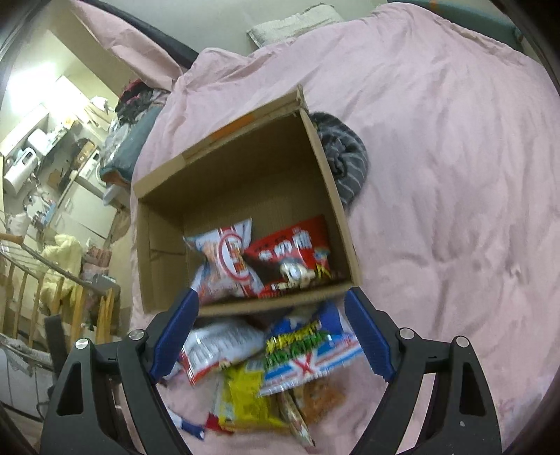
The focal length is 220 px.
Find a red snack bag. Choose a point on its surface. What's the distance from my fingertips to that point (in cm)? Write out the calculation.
Where the fingertips would meet: pixel (273, 292), depth ≈ 12.9 cm
Red snack bag: pixel (288, 259), depth ≈ 21.8 cm
Ahead = object depth − fingertip depth = 21.8 − 12.9 = 8.9 cm
Right of the fingertips ≈ 1.6 cm
Down from the fingertips ≈ -0.9 cm
Straight-line distance = √(ahead² + right² + down²) = √(8.9² + 1.6² + (-0.9)²) = 9.1 cm
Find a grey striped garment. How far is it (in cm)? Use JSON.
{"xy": [345, 149], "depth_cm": 27.7}
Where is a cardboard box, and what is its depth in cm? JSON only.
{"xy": [263, 168], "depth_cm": 29.4}
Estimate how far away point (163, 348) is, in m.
0.07
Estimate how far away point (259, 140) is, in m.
0.24
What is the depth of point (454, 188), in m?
0.20
